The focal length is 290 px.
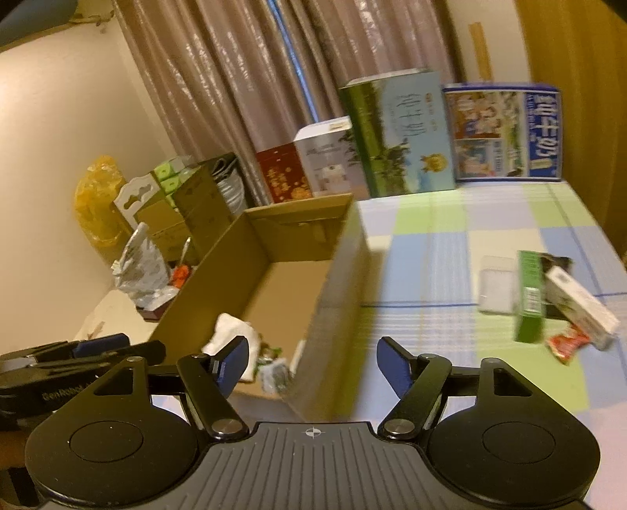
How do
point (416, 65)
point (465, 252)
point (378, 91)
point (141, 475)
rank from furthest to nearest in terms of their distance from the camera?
point (416, 65) > point (378, 91) > point (465, 252) > point (141, 475)

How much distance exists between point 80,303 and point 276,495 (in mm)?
1805

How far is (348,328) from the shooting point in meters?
0.373

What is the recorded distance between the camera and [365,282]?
465 millimetres

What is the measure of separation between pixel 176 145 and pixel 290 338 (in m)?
1.851

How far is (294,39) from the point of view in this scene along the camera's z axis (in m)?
1.113

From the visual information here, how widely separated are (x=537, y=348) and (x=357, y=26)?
4.858 feet

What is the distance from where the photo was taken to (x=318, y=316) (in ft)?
0.922

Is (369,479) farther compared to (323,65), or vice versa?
(323,65)

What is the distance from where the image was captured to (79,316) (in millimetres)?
1266

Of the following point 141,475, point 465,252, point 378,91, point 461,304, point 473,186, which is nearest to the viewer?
point 141,475

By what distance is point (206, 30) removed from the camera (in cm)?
117.0

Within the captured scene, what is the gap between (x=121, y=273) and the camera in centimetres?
102.0

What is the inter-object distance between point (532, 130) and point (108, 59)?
2.253 m

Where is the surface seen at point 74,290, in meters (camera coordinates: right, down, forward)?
(-1.325, 0.102, 1.243)

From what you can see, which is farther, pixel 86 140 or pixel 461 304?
pixel 86 140

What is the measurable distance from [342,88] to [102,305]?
1.615m

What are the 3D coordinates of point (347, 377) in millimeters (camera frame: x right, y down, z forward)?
(45, 135, 356)

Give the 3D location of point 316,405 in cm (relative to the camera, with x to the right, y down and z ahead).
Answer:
(0.4, 13.1, 26.9)

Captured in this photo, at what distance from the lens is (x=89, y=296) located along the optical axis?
4.383 feet

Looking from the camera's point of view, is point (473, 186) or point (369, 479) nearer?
point (369, 479)

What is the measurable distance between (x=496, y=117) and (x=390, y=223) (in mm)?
346

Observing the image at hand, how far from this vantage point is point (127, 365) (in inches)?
2.96
